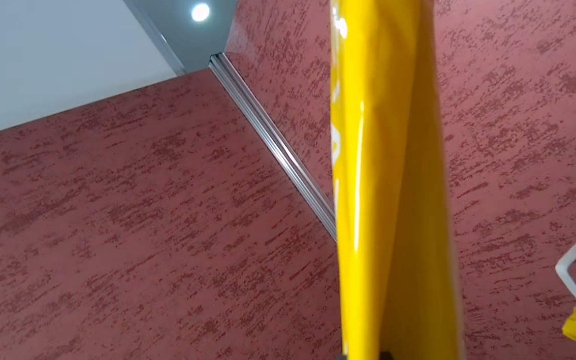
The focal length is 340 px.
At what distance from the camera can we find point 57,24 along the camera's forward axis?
0.809 m

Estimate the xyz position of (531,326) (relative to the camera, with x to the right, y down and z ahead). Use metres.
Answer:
(0.427, 0.242, 0.530)

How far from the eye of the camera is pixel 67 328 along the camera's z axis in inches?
23.77

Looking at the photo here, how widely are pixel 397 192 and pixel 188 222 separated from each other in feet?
2.260

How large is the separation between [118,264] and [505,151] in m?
0.650

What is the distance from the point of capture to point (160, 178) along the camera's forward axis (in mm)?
740

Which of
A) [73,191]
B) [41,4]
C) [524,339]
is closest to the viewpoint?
[524,339]

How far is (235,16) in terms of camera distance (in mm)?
763

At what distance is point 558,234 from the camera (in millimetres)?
425

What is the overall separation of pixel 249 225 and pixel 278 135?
0.212 metres

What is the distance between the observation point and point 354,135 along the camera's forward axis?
0.236 feet

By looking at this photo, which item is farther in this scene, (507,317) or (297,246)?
(297,246)

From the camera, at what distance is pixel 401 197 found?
0.073 m

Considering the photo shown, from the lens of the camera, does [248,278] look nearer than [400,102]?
No

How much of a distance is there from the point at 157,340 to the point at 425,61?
0.666 metres

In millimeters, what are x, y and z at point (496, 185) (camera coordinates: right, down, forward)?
(314, 7, 466)

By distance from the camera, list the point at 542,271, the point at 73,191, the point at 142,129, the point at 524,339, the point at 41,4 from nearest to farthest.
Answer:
1. the point at 542,271
2. the point at 524,339
3. the point at 73,191
4. the point at 142,129
5. the point at 41,4

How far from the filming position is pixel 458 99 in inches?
17.94

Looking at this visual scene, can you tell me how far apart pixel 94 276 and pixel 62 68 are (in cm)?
39.4

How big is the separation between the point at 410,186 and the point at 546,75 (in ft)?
1.368

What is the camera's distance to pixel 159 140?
769mm

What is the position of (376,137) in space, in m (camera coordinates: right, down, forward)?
(0.019, -0.008, 0.070)

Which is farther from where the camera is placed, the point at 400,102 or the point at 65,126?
the point at 65,126
